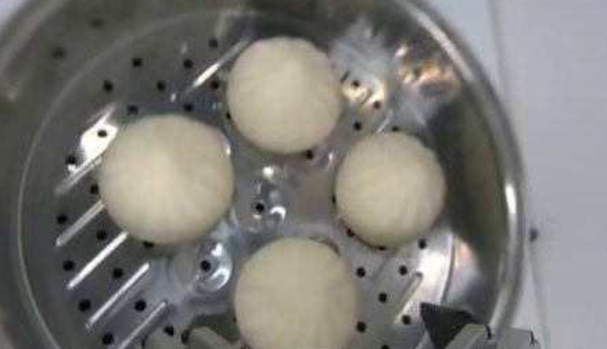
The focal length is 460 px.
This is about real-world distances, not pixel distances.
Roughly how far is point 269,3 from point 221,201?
0.473ft

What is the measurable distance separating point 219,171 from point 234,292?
0.07 m

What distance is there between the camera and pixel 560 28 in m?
0.60

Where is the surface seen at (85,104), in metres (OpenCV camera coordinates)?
(-0.135, -0.043, 0.288)

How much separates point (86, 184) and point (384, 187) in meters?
0.18

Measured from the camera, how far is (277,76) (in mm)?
270

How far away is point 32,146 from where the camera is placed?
0.27 m

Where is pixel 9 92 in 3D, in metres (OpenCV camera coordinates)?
(-0.147, -0.041, 0.232)

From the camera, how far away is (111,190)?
0.25 m

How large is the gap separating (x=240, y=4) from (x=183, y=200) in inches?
5.89

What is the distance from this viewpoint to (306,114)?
27.3 centimetres

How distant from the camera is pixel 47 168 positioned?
27.3 centimetres

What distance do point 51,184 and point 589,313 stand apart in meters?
0.54

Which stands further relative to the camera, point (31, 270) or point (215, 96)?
point (215, 96)

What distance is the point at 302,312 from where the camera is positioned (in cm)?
23.0

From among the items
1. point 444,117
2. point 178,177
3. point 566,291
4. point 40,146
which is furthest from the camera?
point 566,291

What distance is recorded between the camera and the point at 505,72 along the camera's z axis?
0.57 meters

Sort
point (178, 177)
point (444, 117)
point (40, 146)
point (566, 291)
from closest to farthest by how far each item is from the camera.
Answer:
point (178, 177) → point (40, 146) → point (444, 117) → point (566, 291)

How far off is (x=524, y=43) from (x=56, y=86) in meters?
0.53

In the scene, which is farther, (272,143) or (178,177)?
(272,143)

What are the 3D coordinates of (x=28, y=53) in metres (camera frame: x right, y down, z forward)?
(-0.139, -0.061, 0.236)

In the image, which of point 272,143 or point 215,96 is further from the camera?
point 215,96

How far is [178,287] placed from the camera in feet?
0.89
